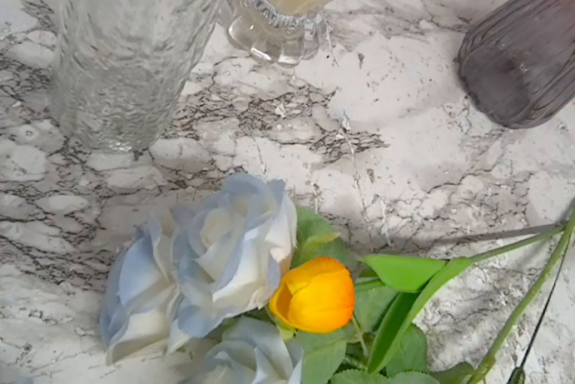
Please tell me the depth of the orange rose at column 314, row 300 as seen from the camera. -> 252 millimetres
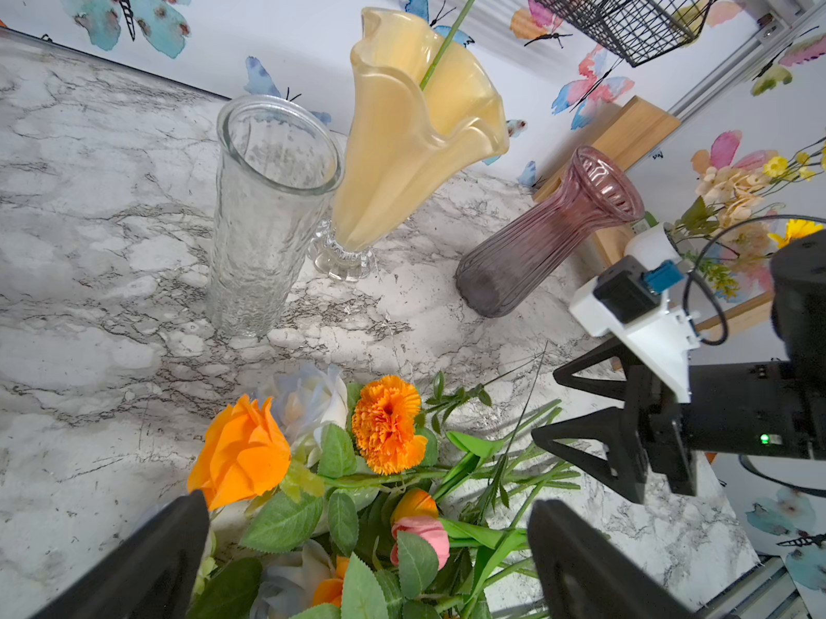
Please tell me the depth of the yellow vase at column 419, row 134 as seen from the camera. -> 243 millimetres
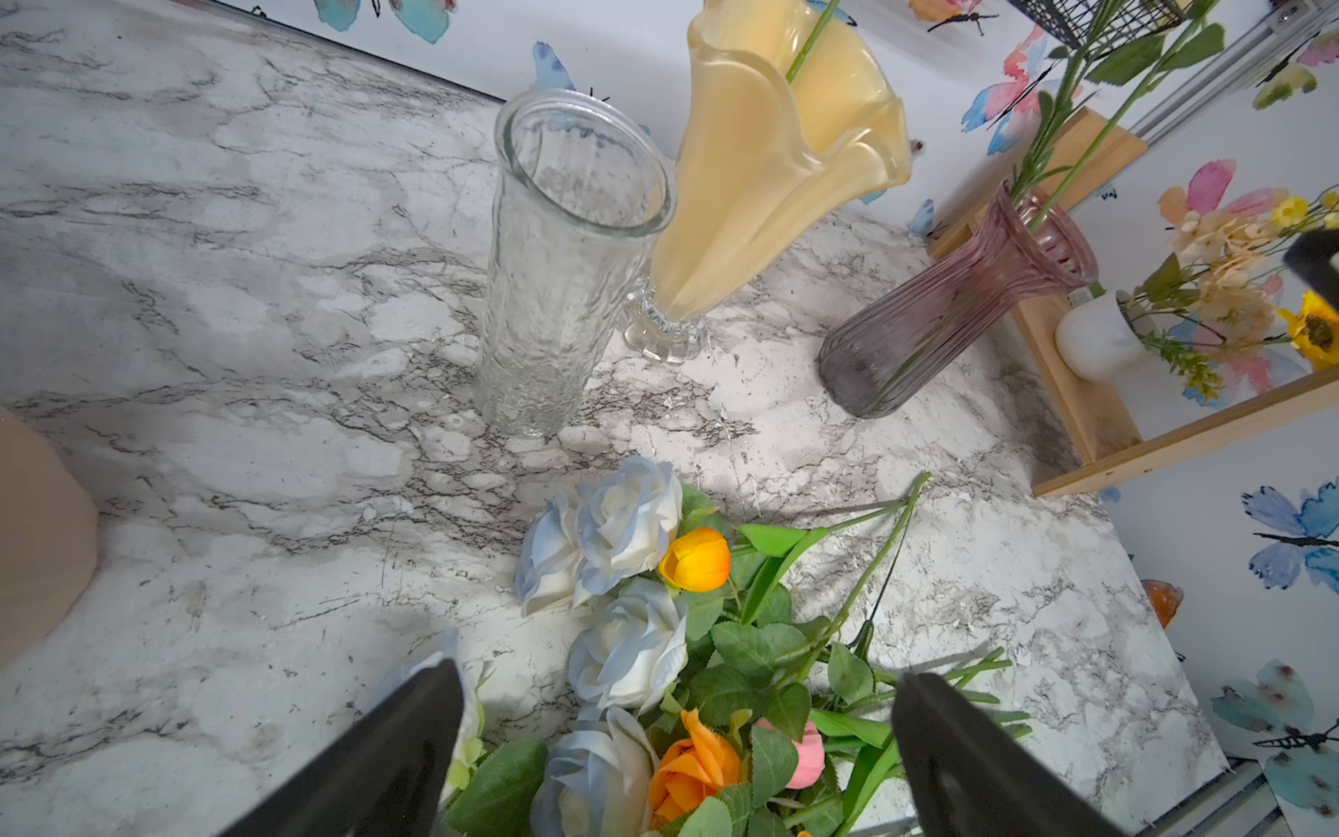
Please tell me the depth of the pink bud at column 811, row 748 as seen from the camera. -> 245 millimetres
